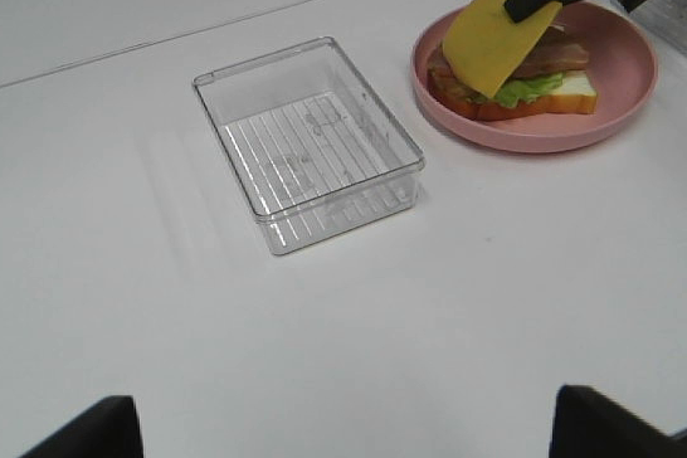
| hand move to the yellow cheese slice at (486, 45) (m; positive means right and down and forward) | [+0.12, -0.06, +0.43] |
